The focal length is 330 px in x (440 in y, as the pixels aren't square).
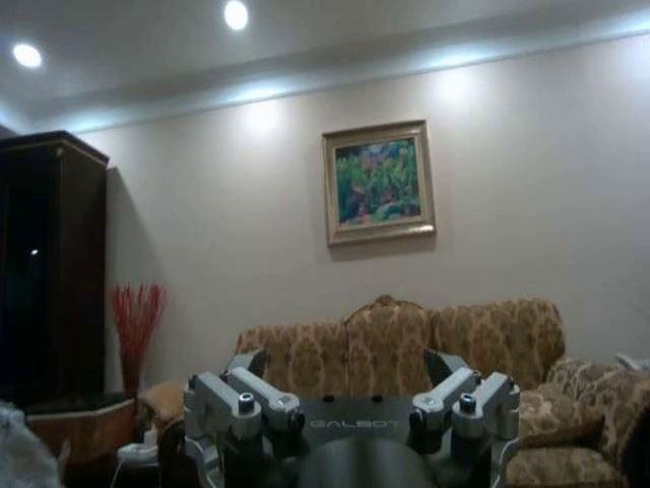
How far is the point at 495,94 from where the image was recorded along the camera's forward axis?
240.3 cm

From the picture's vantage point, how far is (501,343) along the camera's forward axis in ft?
6.16

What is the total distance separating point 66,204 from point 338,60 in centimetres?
208.6

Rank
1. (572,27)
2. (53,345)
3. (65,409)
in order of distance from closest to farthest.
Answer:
(65,409), (53,345), (572,27)

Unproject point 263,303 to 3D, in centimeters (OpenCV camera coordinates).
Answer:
(-46.7, 30.3, 239.4)

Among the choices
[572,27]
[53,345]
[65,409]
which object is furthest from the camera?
[572,27]

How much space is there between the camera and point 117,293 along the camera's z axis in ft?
7.47

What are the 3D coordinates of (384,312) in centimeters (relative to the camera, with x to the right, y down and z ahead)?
(35.5, 30.5, 207.4)

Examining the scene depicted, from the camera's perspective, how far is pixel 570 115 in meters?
2.32

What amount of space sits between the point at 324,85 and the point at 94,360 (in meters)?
2.29

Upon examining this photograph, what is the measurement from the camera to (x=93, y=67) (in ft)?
8.10

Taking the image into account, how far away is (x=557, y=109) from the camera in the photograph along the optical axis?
7.663ft

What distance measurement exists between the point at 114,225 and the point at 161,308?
66.1 centimetres

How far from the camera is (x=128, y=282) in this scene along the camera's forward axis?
2.52 meters

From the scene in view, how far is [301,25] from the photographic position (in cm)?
234.0

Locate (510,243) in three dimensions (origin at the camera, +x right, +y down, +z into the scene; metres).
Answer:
(1.256, -0.021, 2.260)

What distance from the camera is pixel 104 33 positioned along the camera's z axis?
222.9cm

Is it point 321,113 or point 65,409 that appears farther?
point 321,113

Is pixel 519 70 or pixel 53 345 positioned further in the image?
pixel 519 70

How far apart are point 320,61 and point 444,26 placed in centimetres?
94.3

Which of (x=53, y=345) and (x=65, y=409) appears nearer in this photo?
(x=65, y=409)

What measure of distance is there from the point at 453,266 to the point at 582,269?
2.738 ft

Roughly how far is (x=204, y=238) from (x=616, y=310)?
286.5 centimetres
